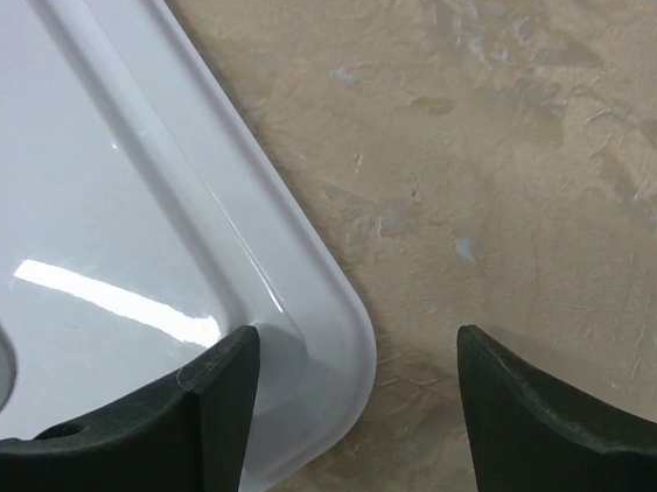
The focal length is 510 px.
Prompt: What is the separation between the fingertips and the white lid at <107, 237>?
Response: approx. 0.079 m

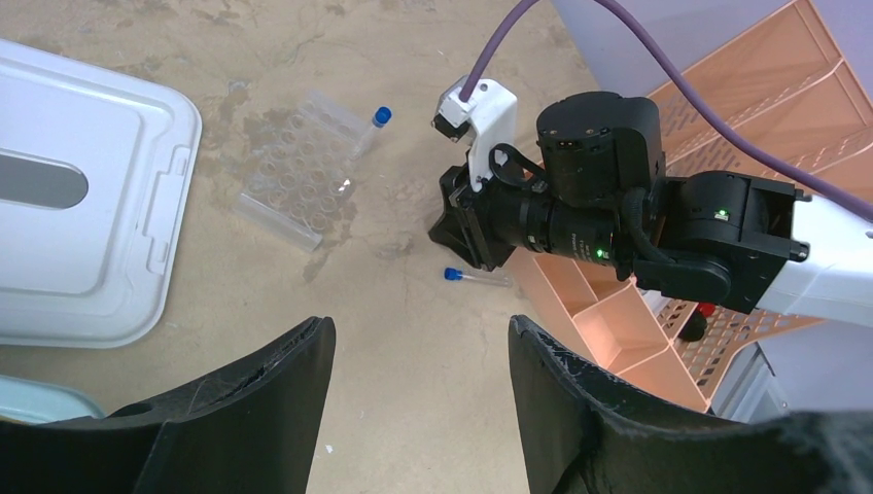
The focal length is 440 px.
Prompt: What is the separation between the fingertips and the white lid at <95, 124>?
Response: approx. 0.336 m

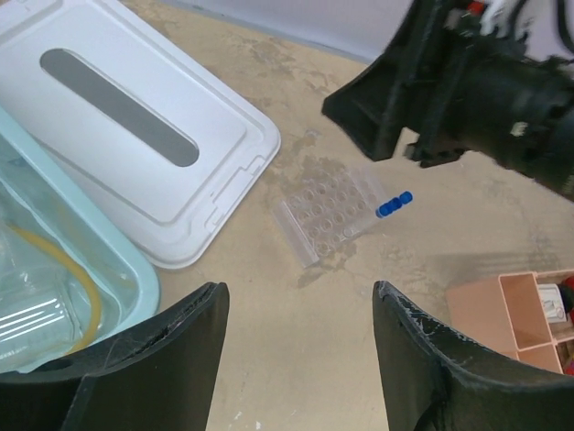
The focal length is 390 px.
Prompt: What is the separation between the fingertips and the teal plastic bin at <29, 202>?
Response: approx. 0.276 m

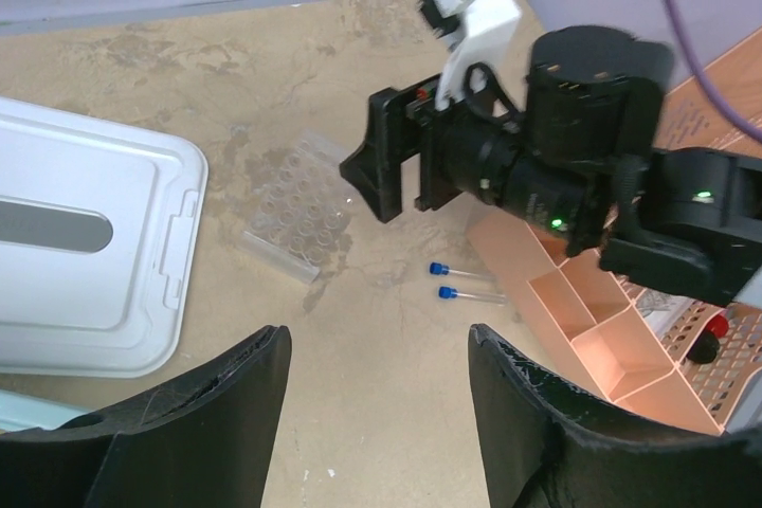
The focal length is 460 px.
Prompt: What is the separation between the fingertips and the white lid at <75, 189>?
Response: approx. 0.343 m

